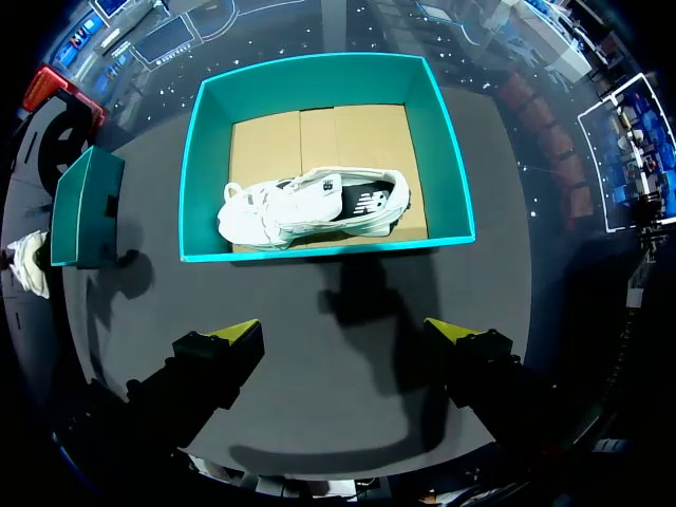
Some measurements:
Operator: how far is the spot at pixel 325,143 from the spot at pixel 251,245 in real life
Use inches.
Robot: 8.7 in
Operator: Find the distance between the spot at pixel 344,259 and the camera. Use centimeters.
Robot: 37.3 cm
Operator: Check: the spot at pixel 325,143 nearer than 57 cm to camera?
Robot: yes
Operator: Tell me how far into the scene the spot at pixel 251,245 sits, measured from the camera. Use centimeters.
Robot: 31.3 cm
